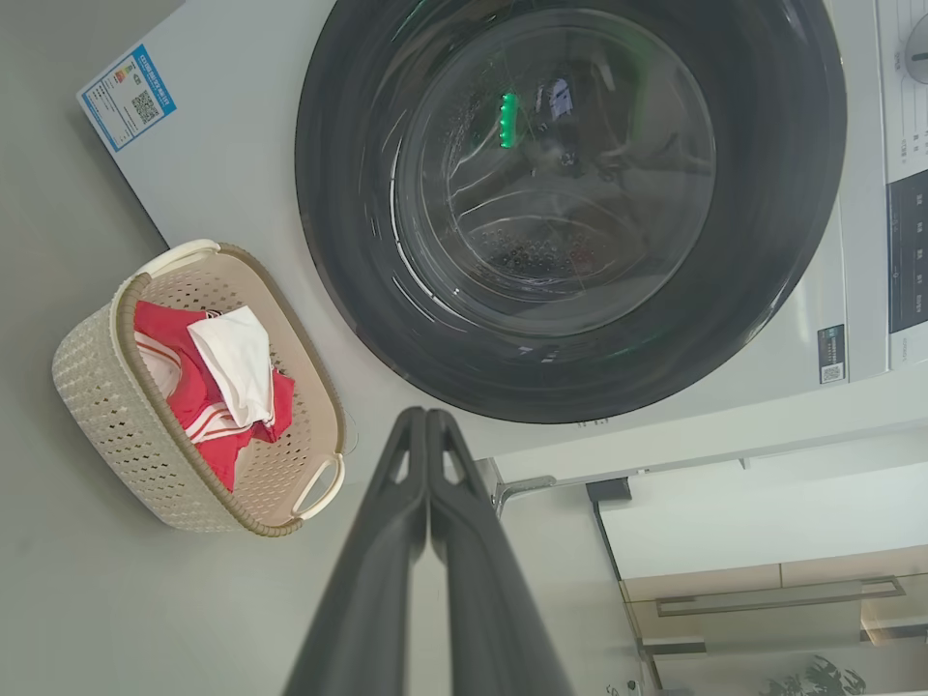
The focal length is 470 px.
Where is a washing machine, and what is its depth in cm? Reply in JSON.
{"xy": [604, 214], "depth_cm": 48.7}
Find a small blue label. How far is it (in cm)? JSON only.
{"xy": [128, 100], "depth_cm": 49.1}
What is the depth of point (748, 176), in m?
0.394
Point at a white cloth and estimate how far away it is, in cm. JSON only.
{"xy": [230, 336], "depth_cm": 48.5}
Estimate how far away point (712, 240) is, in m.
0.433
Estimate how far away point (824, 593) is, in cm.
322.0
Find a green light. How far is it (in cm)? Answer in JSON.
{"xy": [509, 98], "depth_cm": 47.0}
